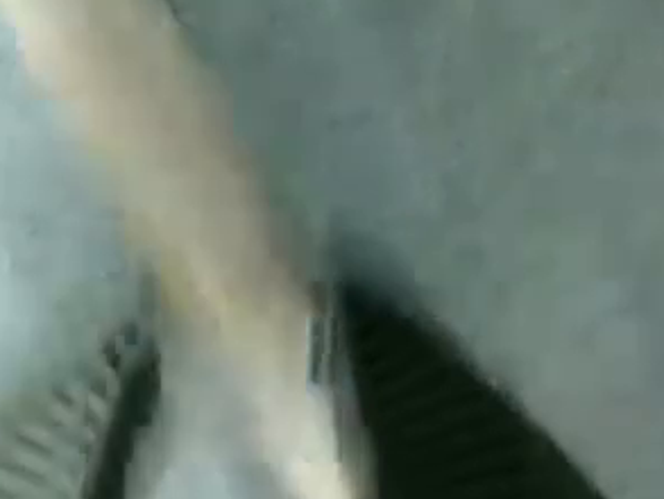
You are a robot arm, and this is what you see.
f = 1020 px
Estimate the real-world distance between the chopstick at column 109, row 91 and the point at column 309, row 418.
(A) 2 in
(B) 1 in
(A) 2 in

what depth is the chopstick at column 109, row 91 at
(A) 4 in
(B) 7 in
(A) 4 in

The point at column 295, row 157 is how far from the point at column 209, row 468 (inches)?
2 in.

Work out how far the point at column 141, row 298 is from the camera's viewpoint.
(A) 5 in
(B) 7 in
(A) 5 in

